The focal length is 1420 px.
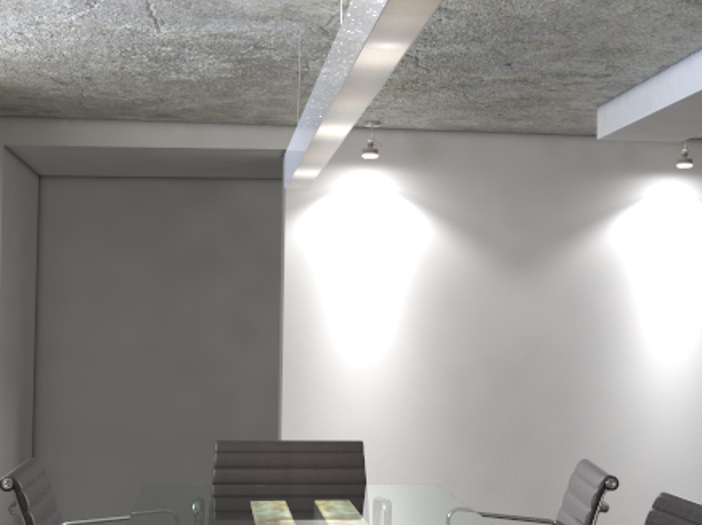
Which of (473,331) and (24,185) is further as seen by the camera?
(24,185)

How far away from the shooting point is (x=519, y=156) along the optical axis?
6.87m

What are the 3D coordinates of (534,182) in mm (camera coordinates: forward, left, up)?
(6873, -889, 390)

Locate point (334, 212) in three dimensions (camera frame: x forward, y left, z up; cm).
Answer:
(677, 7, 24)

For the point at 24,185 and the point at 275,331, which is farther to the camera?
the point at 275,331

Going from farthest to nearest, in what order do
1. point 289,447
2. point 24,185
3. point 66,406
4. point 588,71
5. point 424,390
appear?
1. point 66,406
2. point 24,185
3. point 424,390
4. point 588,71
5. point 289,447

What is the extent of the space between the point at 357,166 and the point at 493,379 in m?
1.21

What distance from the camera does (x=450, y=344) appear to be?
6800mm

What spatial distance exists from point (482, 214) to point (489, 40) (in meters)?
2.22

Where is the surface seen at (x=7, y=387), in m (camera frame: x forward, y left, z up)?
(6.90, 1.64, -0.60)

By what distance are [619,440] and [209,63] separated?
2.92 m

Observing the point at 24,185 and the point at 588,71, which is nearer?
the point at 588,71

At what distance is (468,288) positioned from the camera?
682 centimetres

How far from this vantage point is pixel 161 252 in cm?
804

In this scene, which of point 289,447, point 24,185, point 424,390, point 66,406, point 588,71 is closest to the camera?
point 289,447

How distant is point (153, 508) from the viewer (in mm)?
3854

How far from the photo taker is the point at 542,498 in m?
6.81

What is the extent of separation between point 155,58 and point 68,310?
10.2 feet

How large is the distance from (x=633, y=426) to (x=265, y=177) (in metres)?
2.55

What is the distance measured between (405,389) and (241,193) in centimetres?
188

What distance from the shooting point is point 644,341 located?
6892mm

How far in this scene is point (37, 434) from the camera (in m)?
7.93

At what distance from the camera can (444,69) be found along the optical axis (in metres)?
5.23
